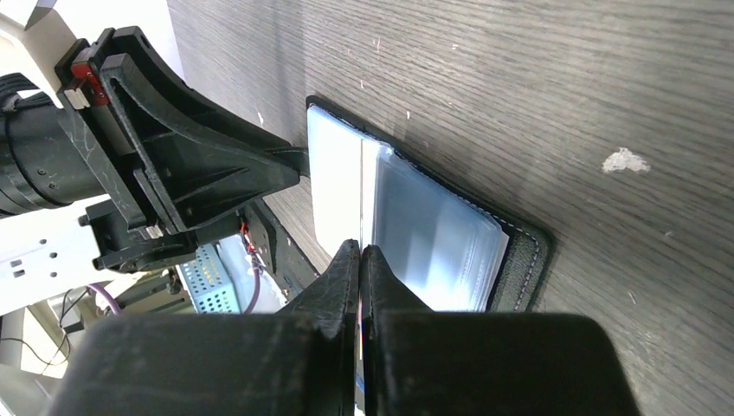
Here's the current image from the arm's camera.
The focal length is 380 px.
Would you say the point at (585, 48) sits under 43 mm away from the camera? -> No
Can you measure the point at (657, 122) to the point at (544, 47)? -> 34 mm
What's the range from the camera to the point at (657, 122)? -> 84 mm
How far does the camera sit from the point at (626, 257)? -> 99 mm
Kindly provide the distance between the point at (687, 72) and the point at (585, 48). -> 22 mm
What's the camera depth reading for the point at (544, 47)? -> 100 mm
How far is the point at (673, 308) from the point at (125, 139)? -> 233 mm
